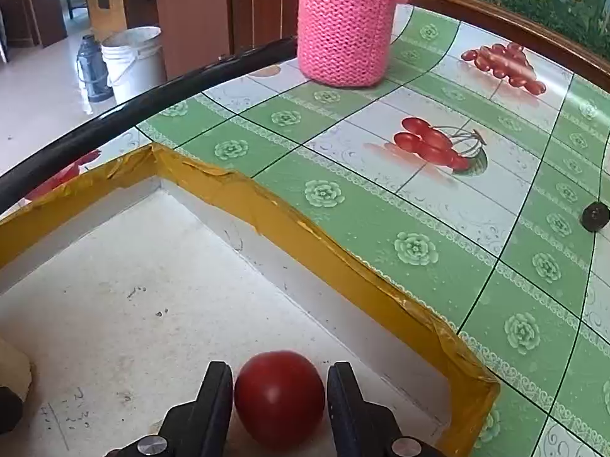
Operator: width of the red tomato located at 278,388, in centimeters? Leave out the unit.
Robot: 2.8
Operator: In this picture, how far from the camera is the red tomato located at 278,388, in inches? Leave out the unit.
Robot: 4.3
